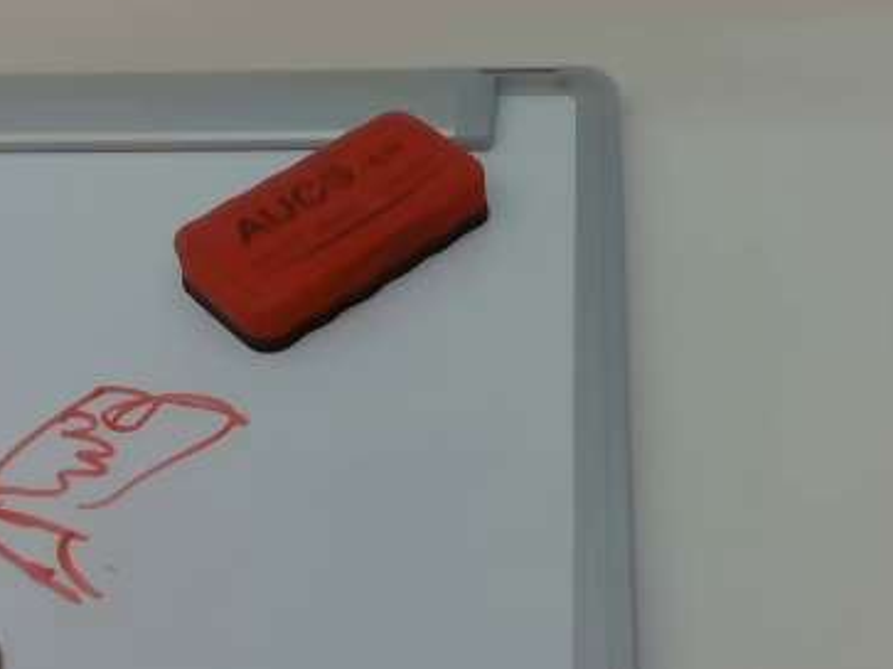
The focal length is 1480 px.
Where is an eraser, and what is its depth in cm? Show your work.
Pixel: (298, 249)
Edge pixels: (204, 305), (462, 150)
Size in the image = sqrt((462 - 204)^2 + (305 - 150)^2) = 301 px
Physical size ≈ 11.3 cm
Distance from the camera = focal length * physical size / size in the image = 1480 * 11.3 / 301 = 55.6 cm
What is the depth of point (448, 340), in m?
0.52
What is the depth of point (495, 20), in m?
0.67
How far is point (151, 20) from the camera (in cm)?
69.1
